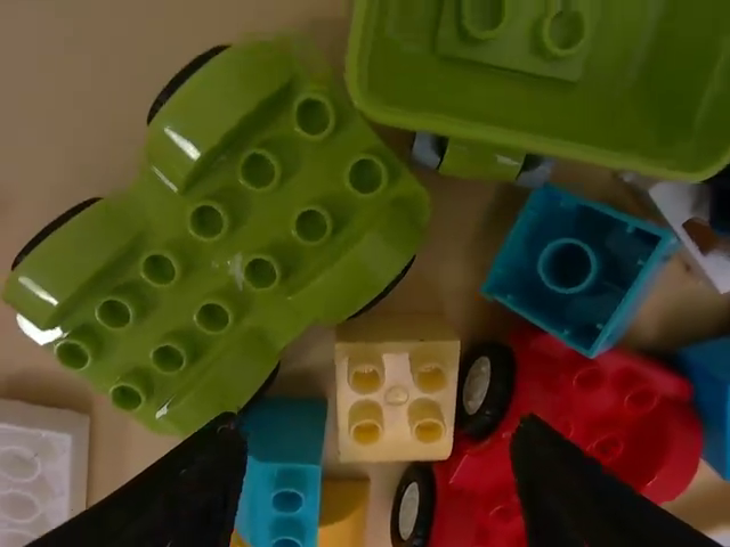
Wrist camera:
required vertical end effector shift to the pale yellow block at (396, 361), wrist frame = 0.1 in up
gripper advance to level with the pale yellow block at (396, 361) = 0.9 in
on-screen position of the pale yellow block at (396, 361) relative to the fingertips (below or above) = above
